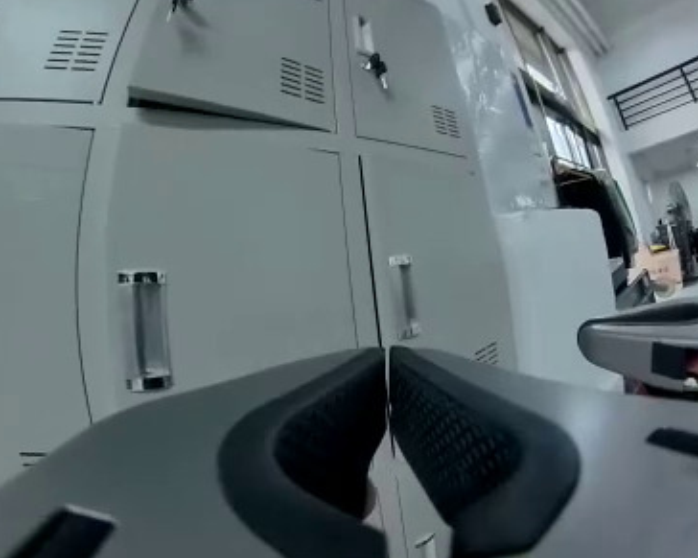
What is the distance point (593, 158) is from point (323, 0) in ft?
16.126

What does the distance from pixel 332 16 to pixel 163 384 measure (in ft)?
1.858

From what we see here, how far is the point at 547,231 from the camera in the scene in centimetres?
52.5

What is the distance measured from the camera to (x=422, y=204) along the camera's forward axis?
0.430m

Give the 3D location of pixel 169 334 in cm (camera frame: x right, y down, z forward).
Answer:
(-17.0, 5.9, 26.6)

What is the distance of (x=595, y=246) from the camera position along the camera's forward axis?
0.645 m

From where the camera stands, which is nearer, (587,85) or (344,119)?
(344,119)

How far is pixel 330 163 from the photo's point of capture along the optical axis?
35.8 centimetres

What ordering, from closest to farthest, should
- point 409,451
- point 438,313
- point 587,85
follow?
point 409,451 → point 438,313 → point 587,85

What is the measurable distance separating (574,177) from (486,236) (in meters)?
1.799

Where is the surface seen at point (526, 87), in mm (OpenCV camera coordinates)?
(1902, -1990, 2303)

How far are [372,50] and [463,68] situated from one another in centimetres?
38.1

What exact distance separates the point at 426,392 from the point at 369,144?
37.5 centimetres

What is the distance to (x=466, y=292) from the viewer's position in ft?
1.519

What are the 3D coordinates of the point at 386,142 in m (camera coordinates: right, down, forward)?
(0.055, -0.206, 0.405)

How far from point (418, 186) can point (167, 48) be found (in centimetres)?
38.8

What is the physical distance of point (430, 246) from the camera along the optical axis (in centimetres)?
43.1

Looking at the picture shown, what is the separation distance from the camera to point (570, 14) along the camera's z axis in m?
2.916

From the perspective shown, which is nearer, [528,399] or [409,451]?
[528,399]

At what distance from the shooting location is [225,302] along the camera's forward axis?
0.294 metres

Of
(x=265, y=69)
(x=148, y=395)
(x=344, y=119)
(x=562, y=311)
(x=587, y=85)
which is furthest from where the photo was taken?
(x=587, y=85)

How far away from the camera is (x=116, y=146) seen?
24.2 cm

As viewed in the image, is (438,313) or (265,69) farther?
(438,313)
